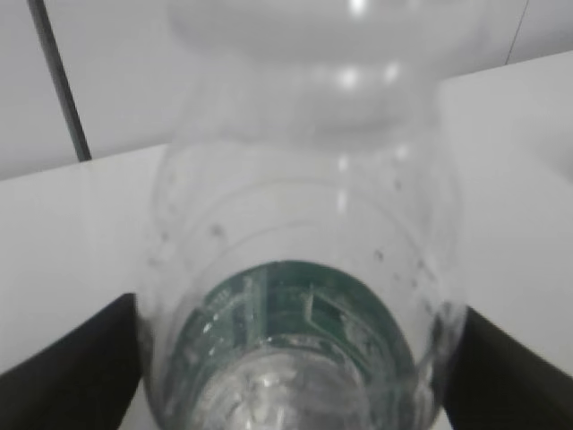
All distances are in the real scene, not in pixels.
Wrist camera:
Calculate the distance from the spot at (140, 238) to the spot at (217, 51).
13.6 cm
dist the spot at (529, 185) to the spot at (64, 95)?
29.0 cm
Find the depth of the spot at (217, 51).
29.4 cm
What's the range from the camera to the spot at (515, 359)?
8.7 cm
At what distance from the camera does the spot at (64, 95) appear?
26.5 cm
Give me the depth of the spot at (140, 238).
23.8 cm
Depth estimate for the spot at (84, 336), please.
9.2 cm
